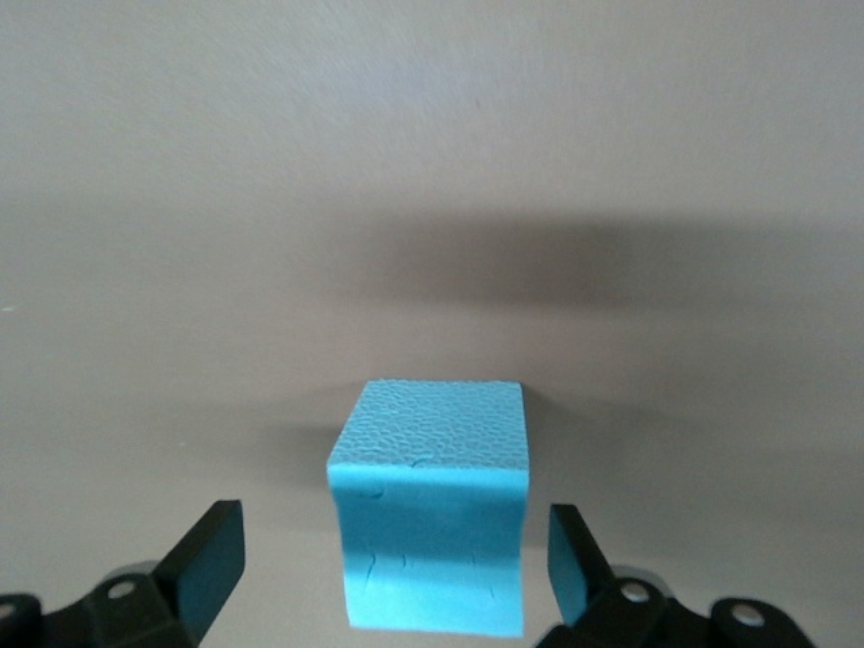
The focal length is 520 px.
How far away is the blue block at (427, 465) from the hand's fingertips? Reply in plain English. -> The gap between the jaw tips and the blue block at (427, 465) is about 0.8 inches.
